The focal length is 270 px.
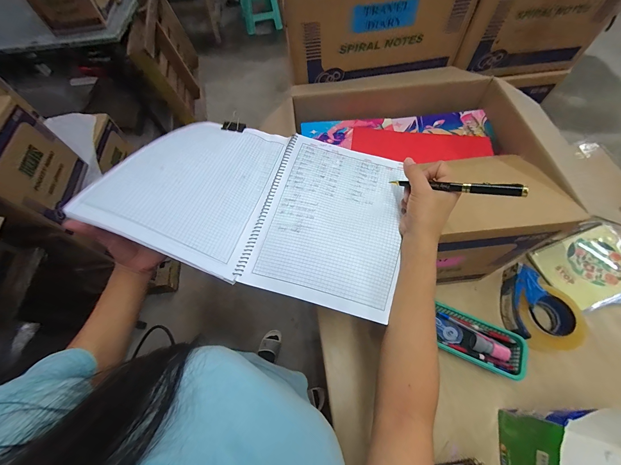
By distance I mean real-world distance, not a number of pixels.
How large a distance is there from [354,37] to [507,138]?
40.7 centimetres

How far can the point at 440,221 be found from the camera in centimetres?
33.1

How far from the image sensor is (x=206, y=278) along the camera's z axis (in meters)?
1.79

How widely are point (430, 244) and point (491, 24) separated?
65.5 centimetres

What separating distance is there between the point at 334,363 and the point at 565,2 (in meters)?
0.97

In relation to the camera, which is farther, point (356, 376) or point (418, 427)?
point (356, 376)

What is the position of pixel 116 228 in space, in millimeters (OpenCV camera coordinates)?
(-241, -5, 332)

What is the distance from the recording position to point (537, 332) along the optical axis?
57.1 cm

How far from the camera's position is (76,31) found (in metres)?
1.66

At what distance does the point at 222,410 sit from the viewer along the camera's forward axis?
212 mm

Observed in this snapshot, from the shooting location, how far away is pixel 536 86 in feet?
2.64

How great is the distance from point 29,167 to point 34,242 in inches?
10.33

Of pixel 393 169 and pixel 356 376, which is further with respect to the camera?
pixel 356 376

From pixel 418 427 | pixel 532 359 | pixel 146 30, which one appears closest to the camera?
pixel 418 427

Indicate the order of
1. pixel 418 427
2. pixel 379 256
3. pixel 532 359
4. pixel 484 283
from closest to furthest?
1. pixel 418 427
2. pixel 379 256
3. pixel 532 359
4. pixel 484 283

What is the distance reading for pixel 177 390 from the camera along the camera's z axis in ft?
0.69

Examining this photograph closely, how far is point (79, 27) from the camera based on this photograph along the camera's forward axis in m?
1.69

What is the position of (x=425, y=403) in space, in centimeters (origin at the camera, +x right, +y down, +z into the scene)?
(12.8, 19.0, 29.5)

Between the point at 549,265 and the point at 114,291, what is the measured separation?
922 millimetres

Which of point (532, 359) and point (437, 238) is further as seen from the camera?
point (532, 359)

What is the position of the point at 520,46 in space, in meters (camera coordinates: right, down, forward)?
(0.539, -0.478, 0.682)

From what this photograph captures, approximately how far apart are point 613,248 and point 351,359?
70.7cm

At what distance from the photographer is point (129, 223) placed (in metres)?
0.34
